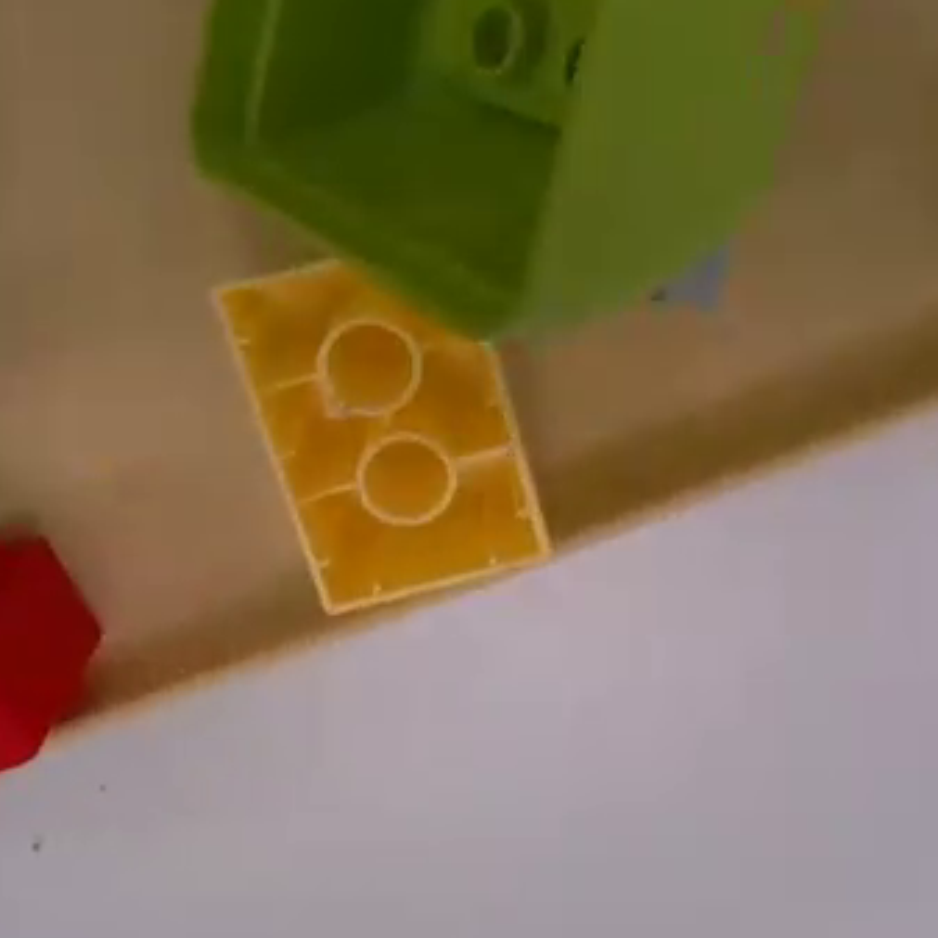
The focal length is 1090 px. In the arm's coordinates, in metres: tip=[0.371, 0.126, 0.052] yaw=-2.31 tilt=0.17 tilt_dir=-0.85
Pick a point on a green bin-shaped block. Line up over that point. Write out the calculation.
Green bin-shaped block: at (708, 34)
Where the gripper would land: (449, 512)
Gap right in the image ≈ 0.023 m
Gap up in the image ≈ 0.062 m
Image right, in the arm's axes = (cos(yaw), sin(yaw)) = (cos(-2.31), sin(-2.31)) = (-0.674, -0.739)
Image up, in the arm's axes = (-sin(yaw), cos(yaw)) = (0.739, -0.674)
Move = gap right × image right + gap up × image up = 0.023 × (-0.674, -0.739) + 0.062 × (0.739, -0.674) = (0.030, -0.059) m
Goal = tip + move = (0.371, 0.126) + (0.030, -0.059) = (0.401, 0.067) m
Length of the move = √(0.030² + (-0.059)²) = 0.066 m
Lined up already (within 0.02 m)? 0.066 ≥ 0.02, so no
